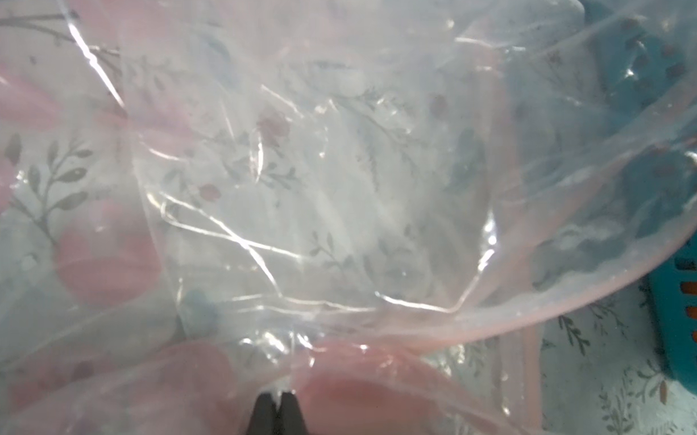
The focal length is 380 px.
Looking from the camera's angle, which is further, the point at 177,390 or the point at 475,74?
the point at 475,74

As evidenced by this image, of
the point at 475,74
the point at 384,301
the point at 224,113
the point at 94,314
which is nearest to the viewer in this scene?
the point at 94,314

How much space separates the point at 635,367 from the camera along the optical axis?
0.222 meters

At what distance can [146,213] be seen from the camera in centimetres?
9.5

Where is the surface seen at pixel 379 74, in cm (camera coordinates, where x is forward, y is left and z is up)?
(14.8, -1.0, 5.1)

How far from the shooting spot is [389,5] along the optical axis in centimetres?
15.5

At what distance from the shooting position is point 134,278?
9.2 cm

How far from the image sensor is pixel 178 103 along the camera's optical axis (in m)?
0.103

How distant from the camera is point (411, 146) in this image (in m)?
0.154

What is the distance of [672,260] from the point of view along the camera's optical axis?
0.223 meters

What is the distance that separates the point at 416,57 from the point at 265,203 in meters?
0.089

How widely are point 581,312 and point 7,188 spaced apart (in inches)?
8.96

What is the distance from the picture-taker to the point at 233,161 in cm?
11.1

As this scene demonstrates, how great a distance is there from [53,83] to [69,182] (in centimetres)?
2.5

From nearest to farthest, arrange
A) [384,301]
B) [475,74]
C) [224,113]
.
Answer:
[224,113] < [384,301] < [475,74]

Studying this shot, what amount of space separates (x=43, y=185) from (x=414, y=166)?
12.3cm

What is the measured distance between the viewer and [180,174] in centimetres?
10.2

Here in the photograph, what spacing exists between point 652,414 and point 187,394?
0.229 meters

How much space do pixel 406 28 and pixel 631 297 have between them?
0.175 metres

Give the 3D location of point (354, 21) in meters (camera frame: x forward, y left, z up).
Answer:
(0.144, -0.001, 0.070)

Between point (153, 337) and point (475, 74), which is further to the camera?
point (475, 74)

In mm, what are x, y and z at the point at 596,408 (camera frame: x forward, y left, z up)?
(200, -106, -78)

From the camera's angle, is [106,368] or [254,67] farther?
[254,67]
